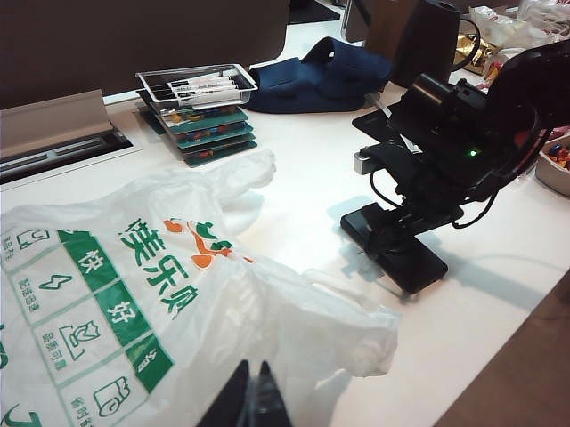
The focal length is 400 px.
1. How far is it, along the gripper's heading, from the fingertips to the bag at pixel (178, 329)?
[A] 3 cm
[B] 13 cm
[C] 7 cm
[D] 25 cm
B
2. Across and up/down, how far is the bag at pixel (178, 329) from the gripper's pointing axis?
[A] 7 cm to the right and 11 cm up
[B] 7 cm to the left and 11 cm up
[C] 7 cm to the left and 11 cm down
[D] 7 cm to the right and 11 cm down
C
